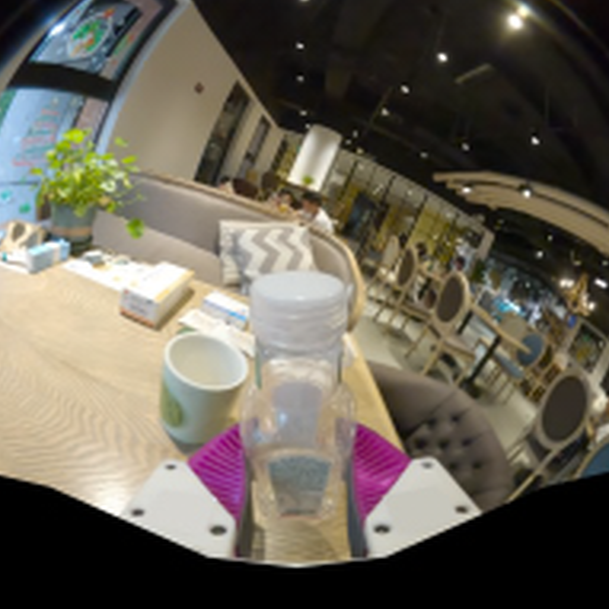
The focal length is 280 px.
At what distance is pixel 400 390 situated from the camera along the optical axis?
80.5cm

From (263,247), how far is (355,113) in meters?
4.524

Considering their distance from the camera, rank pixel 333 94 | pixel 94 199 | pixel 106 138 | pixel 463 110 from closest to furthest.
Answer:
1. pixel 94 199
2. pixel 106 138
3. pixel 463 110
4. pixel 333 94

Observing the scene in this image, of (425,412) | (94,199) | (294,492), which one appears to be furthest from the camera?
(425,412)

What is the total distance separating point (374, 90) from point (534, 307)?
585.0 cm

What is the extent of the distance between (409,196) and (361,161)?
1.402 meters

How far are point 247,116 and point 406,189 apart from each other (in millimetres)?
3972

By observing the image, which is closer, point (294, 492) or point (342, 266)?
point (294, 492)

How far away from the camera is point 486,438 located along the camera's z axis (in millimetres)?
580

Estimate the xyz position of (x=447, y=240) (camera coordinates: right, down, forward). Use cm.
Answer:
(359.2, -162.0, 620.1)

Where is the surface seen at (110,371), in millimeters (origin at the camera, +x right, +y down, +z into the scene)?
(-248, 83, 284)

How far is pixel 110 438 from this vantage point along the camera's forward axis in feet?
0.682

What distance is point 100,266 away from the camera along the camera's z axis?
48.5cm

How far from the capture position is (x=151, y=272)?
0.456 metres

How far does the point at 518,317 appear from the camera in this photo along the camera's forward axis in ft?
9.775

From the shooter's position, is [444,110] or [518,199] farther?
[518,199]

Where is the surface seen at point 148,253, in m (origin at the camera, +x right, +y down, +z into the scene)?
(-0.711, -0.240, 1.118)

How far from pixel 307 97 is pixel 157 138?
360.0 cm

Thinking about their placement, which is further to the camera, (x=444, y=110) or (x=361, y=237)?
(x=361, y=237)

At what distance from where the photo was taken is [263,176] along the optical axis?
4440 mm

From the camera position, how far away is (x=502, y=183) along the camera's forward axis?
10.717 ft

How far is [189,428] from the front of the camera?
0.785ft

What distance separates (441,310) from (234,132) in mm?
4299
